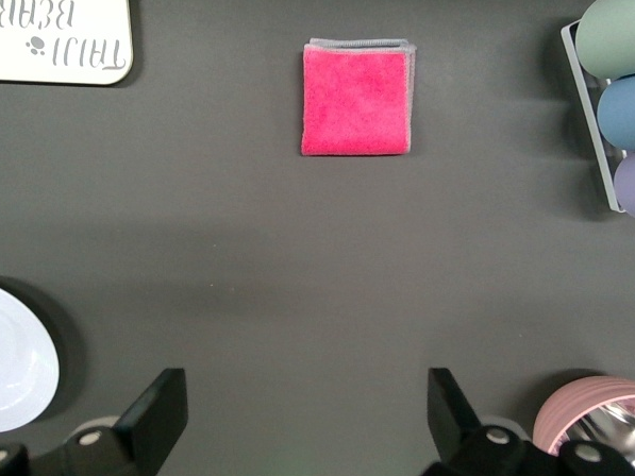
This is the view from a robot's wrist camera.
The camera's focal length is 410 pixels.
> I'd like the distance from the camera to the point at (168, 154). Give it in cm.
47.8 centimetres
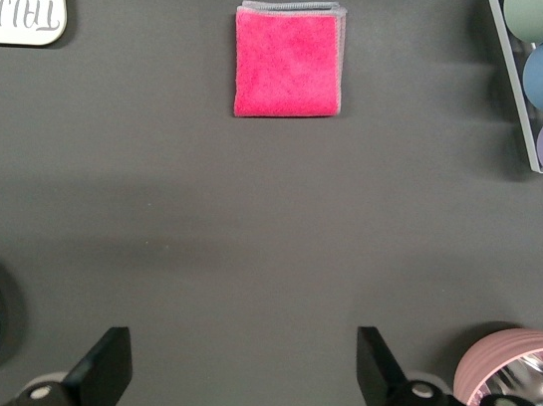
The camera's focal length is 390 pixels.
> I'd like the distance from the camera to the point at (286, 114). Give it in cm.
44.5 centimetres
